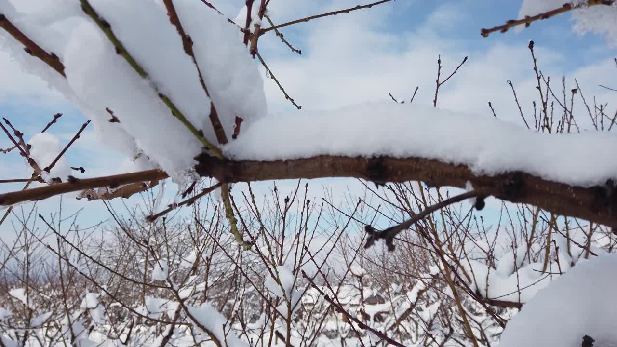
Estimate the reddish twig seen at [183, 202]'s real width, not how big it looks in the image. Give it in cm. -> About 0.5 centimeters across.
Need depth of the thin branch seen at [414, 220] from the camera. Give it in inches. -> It's about 17.8 inches away.
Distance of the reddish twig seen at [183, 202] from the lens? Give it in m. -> Somewhere near 0.563 meters.
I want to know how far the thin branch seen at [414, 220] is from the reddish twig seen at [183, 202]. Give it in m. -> roughly 0.329 meters
